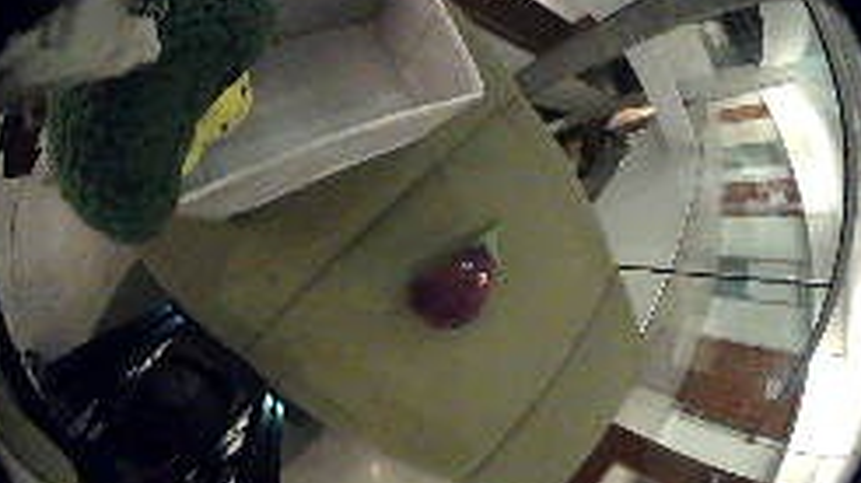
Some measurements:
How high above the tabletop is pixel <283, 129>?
Its height is 1.8 centimetres.
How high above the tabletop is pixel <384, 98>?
It's 2.0 centimetres up.
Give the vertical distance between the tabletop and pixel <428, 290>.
Its height is 6.7 centimetres.
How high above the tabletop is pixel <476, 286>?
Its height is 9.7 centimetres.
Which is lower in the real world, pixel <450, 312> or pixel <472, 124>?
Pixel <472, 124> is lower.
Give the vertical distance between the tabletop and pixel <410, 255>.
Its height is 0.0 centimetres.
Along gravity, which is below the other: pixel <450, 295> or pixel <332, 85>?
It's pixel <332, 85>.
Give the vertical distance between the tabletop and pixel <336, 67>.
Its height is 2.1 centimetres.
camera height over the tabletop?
It's 39.2 centimetres up.
